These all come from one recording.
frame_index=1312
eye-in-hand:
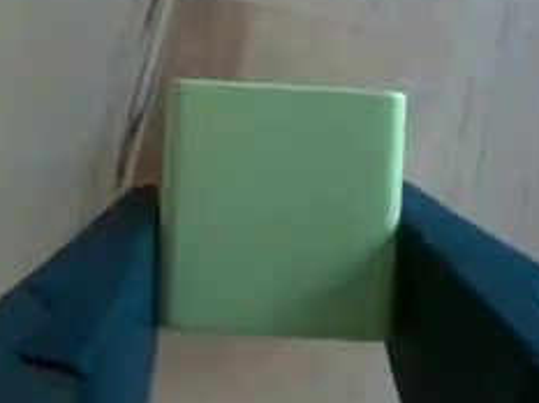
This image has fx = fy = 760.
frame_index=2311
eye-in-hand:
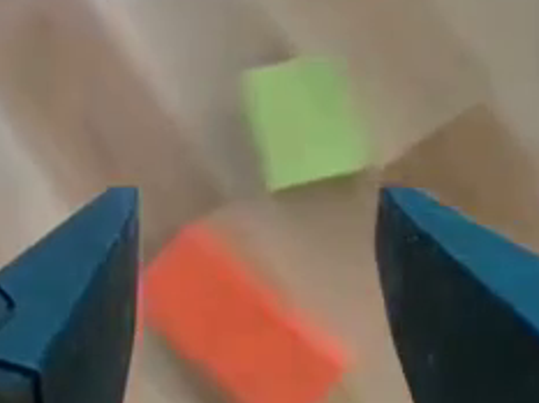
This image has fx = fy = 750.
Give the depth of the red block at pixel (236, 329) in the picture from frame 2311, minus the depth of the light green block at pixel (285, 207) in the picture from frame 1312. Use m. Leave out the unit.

0.124

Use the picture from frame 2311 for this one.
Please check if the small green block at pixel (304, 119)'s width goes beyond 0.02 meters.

yes

